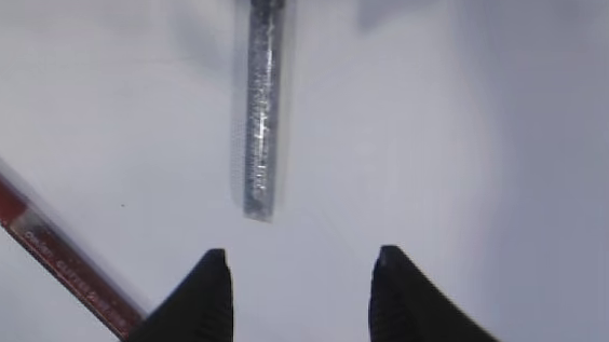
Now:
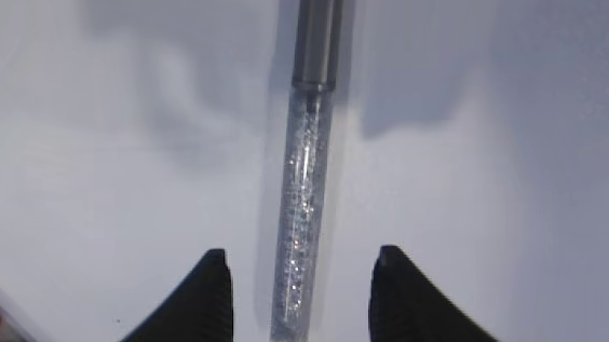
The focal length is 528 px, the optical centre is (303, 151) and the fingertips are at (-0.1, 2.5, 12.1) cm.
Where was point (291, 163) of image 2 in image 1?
[253, 65]
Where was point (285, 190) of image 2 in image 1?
[248, 86]
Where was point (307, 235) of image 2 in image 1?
[268, 123]
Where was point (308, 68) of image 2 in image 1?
out of view
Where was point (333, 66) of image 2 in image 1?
out of view
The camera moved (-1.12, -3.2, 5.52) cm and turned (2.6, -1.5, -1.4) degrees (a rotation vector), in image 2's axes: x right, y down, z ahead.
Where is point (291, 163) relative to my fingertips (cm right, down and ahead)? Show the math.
Match in image 1: (253, 65)
Lens distortion: small
Corrected for the turn = (253, 65) rotated by (-2.6, 1.5, 1.4) degrees = (269, 89)
Parallax in y = 89 - 163 = -74 px
Pixels from centre = 89 - 151 = -62 px
Depth = (focal length × move down - pixels from centre × move ahead) / parallax = (528 × (-3.2) - (-62) × 5.52) / (-74) = (-1689.6 - (-342.24)) / (-74) = -1347.36 / (-74) = 18.2 cm
Right of the camera = (x - centre x) × depth / focal length = (291 - 303) × 18.2 / 528 = -0.4 cm
Down from the camera = (y - centre y) × depth / focal length = (163 - 151) × 18.2 / 528 = 0.4 cm
From the fingertips = (right, down, depth) - fingertips = (-0.4, 0.4, 18.2) - (-0.1, 2.5, 12.1) = (-0.3, -2.1, 6.1) cm
Is that point where the fingertips would close? no
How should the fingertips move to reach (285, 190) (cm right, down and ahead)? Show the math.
Match in image 1: (248, 86)
Lens distortion: small
Corrected for the turn = (248, 86) rotated by (-2.6, 1.5, 1.4) degrees = (263, 109)
Parallax in y = 109 - 190 = -81 px
Pixels from centre = 109 - 151 = -42 px
Depth = (focal length × move down - pixels from centre × move ahead) / parallax = (528 × (-3.2) - (-42) × 5.52) / (-81) = (-1689.6 - (-231.84)) / (-81) = -1457.76 / (-81) = 18.0 cm
Right of the camera = (x - centre x) × depth / focal length = (285 - 303) × 18.0 / 528 = -0.6 cm
Down from the camera = (y - centre y) × depth / focal length = (190 - 151) × 18.0 / 528 = 1.3 cm
From the fingertips = (right, down, depth) - fingertips = (-0.6, 1.3, 18.0) - (-0.1, 2.5, 12.1) = (-0.5, -1.2, 5.9) cm
Is that point where the fingertips would close? no
